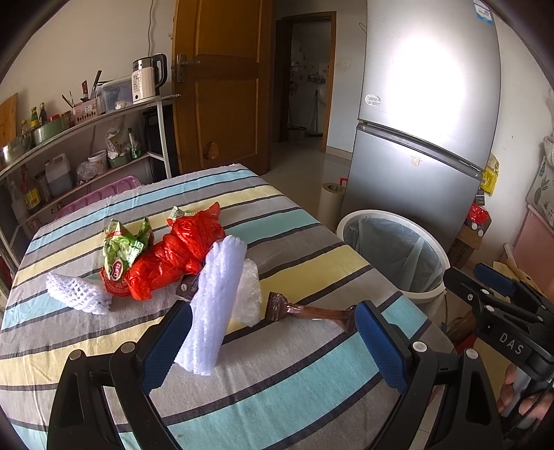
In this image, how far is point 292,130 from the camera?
287.4 cm

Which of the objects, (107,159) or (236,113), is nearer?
(107,159)

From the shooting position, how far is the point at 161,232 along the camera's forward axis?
282 millimetres

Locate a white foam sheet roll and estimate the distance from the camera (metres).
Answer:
(214, 304), 0.147 metres

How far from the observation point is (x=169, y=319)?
86 mm

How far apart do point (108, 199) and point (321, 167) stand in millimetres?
1978

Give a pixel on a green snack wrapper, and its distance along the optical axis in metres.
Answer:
(121, 249), 0.167 metres

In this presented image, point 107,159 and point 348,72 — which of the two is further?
point 348,72

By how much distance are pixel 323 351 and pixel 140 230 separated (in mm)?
207

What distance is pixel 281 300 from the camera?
0.608ft

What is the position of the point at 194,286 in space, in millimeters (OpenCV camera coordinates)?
(-80, 45, 201)

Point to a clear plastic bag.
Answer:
[249,294]

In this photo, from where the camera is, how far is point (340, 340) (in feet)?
0.557

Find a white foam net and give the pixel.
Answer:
(74, 294)

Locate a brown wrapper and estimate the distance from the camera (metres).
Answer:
(307, 312), 0.174 metres

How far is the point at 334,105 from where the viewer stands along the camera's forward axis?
2.061 meters

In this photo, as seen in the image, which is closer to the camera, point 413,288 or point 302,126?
point 413,288

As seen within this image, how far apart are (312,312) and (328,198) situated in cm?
90.5

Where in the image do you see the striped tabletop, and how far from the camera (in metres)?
(297, 388), 0.137 metres

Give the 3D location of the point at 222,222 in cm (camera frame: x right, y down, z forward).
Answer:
(-7.7, -2.9, 30.5)

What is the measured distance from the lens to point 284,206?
0.345 metres

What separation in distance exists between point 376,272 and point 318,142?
3.094m

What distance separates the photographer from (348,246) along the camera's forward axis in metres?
0.274
